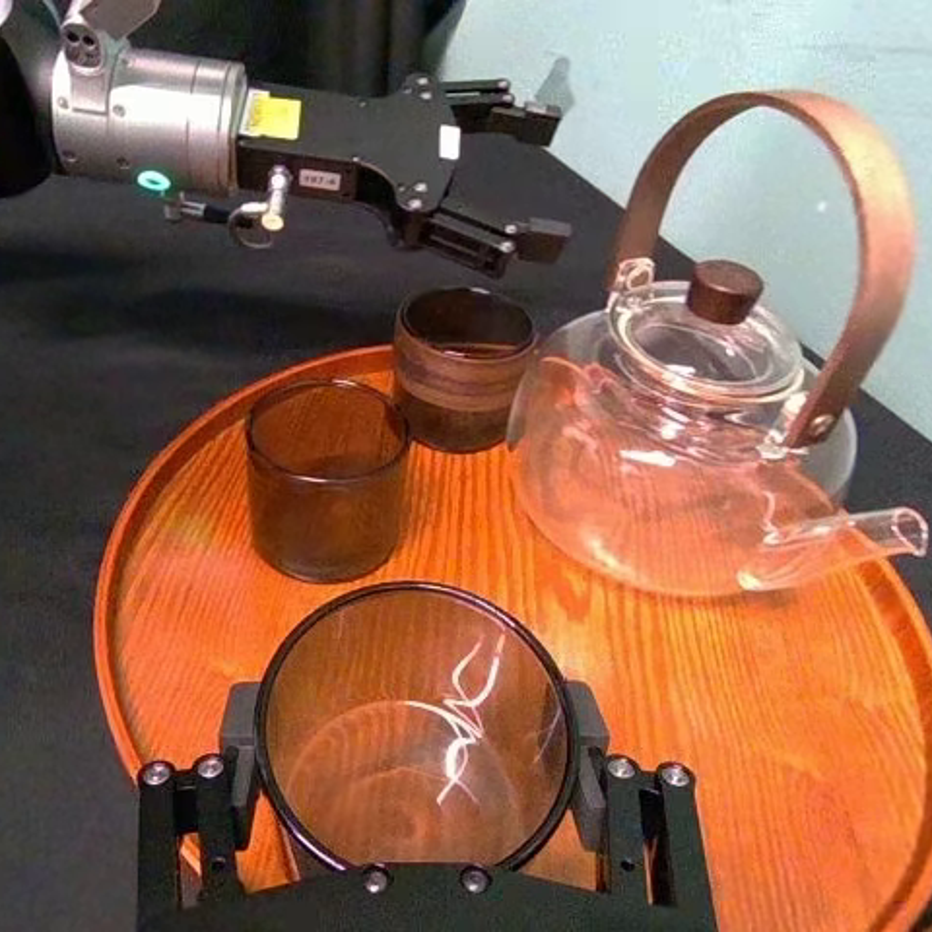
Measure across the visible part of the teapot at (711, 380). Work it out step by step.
Real span ≈ 18.5 cm
Opposite edges: (699, 108), (722, 593)
Apparent span = sqrt((722 - 699)^2 + (593 - 108)^2) = 486 px
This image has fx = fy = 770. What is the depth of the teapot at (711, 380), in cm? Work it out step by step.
Depth = focal length * real span / apparent span = 770 * 18.5 / 486 = 29.3 cm
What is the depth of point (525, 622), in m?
0.311
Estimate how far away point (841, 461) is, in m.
0.290
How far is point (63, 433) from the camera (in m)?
0.385
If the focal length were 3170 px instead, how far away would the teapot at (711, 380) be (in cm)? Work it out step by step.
Depth = focal length * real span / apparent span = 3170 * 18.5 / 486 = 120.7 cm
